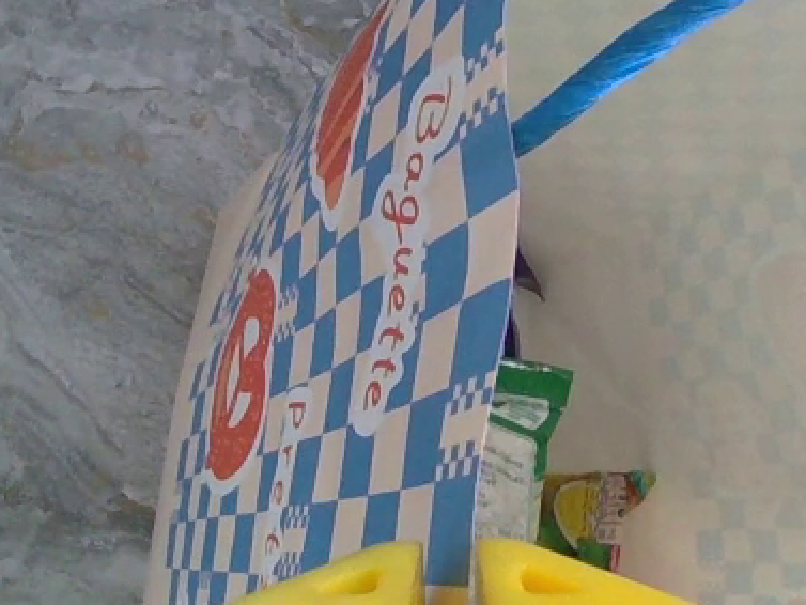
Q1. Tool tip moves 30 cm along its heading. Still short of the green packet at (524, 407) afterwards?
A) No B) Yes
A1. A

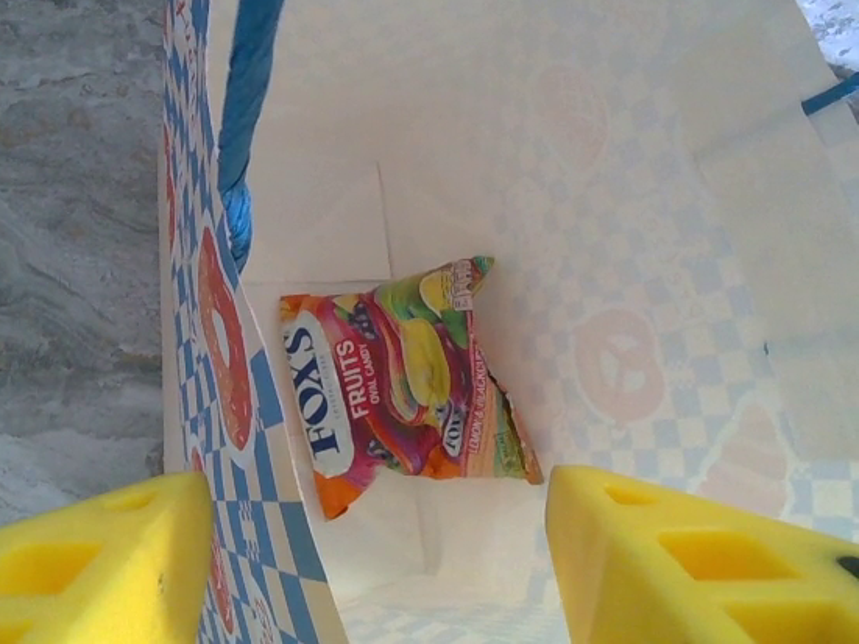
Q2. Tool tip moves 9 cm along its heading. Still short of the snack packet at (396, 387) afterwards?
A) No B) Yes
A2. B

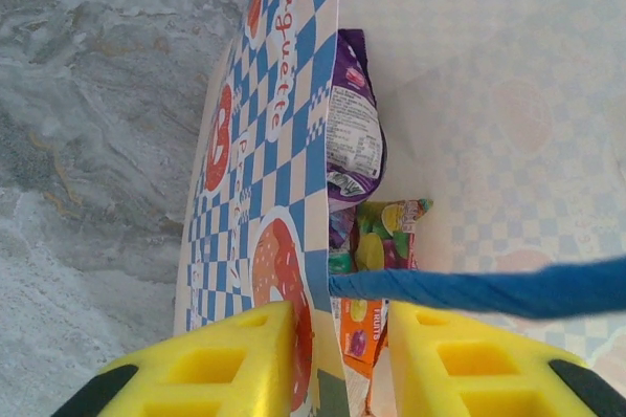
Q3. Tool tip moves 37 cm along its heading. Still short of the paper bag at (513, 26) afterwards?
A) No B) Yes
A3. A

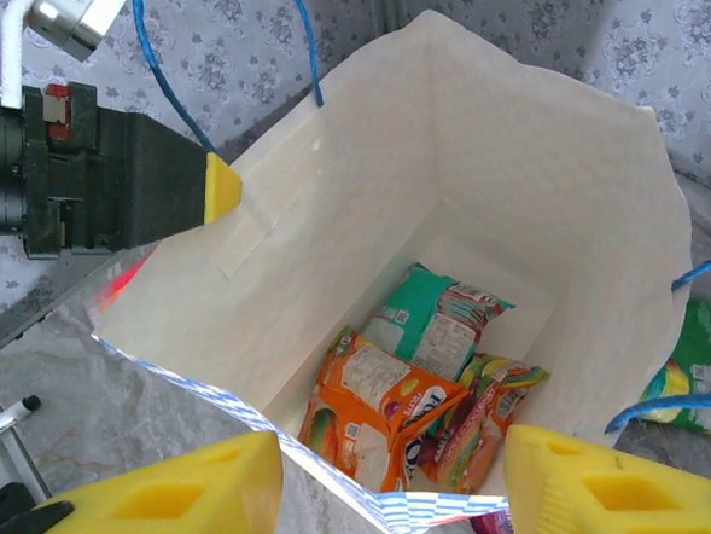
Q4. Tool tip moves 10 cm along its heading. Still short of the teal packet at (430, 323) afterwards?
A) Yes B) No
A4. A

